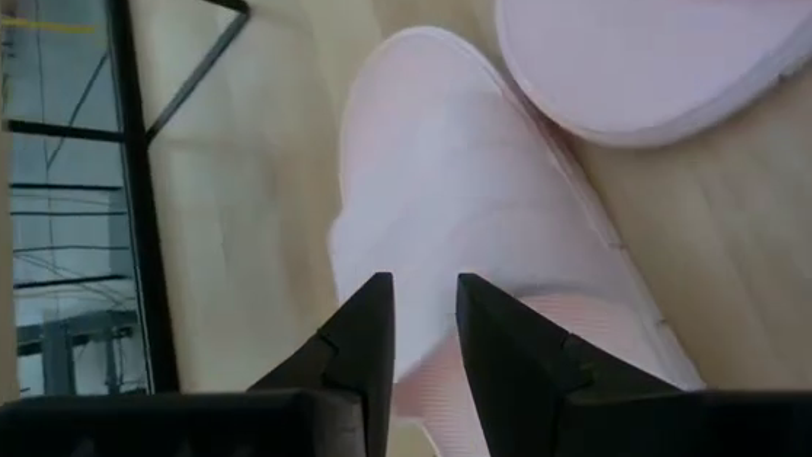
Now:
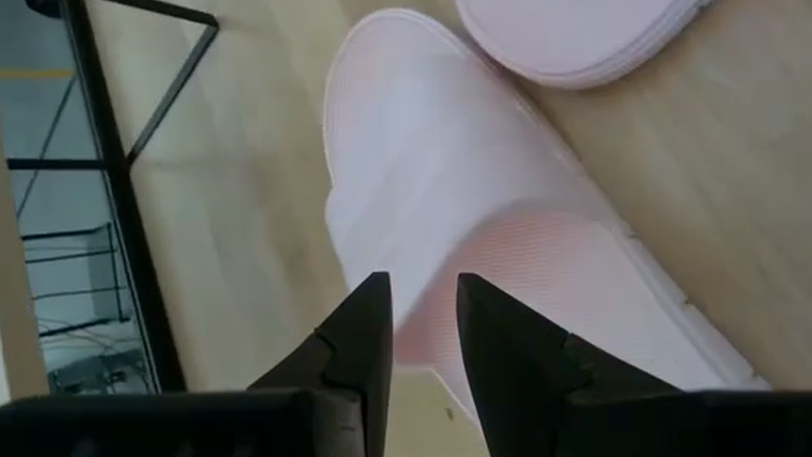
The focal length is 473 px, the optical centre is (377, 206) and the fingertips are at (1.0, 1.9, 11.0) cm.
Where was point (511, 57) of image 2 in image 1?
[553, 106]
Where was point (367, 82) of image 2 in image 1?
[391, 102]
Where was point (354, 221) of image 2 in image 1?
[358, 256]
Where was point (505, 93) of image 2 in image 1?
[541, 145]
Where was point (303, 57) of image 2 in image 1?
[330, 59]
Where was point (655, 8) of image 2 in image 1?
[726, 74]
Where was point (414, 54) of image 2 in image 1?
[447, 82]
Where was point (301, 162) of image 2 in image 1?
[316, 169]
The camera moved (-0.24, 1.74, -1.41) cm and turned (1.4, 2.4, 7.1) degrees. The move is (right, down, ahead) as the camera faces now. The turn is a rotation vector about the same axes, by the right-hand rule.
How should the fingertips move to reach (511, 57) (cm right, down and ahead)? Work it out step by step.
Same point in image 1: (553, 106)
Lens distortion: small
Without the rotation = (553, 106) rotated by (-1.4, -2.4, -7.1) degrees = (517, 100)
Shift in y = 100 - 57 = 43 px
Pixels from centre = 100 - 206 = -106 px
Depth = (focal length * move down - pixels from centre * move ahead) / shift = (473 * 1.74 - (-106) * (-1.41)) / 43 = (823.02 - 149.46) / 43 = 673.56 / 43 = 15.7 cm
Right of the camera = (x - centre x) * depth / focal length = (511 - 377) * 15.7 / 473 = 4.4 cm
Down from the camera = (y - centre y) * depth / focal length = (57 - 206) * 15.7 / 473 = -4.9 cm
Offset = (right, down, depth) - fingertips = (4.4, -4.9, 15.7) - (1.0, 1.9, 11.0) = (3.4, -6.8, 4.7) cm
Between the fingers? no
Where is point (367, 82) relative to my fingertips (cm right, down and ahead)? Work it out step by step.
Same point in image 1: (391, 102)
Lens distortion: small
Without the rotation = (391, 102) rotated by (-1.4, -2.4, -7.1) degrees = (359, 114)
Shift in y = 114 - 82 = 32 px
Pixels from centre = 114 - 206 = -92 px
Depth = (focal length * move down - pixels from centre * move ahead) / shift = (473 * 1.74 - (-92) * (-1.41)) / 32 = (823.02 - 129.72) / 32 = 693.3 / 32 = 21.7 cm
Right of the camera = (x - centre x) * depth / focal length = (367 - 377) * 21.7 / 473 = -0.5 cm
Down from the camera = (y - centre y) * depth / focal length = (82 - 206) * 21.7 / 473 = -5.7 cm
Offset = (right, down, depth) - fingertips = (-0.5, -5.7, 21.7) - (1.0, 1.9, 11.0) = (-1.5, -7.6, 10.7) cm
Between the fingers? no
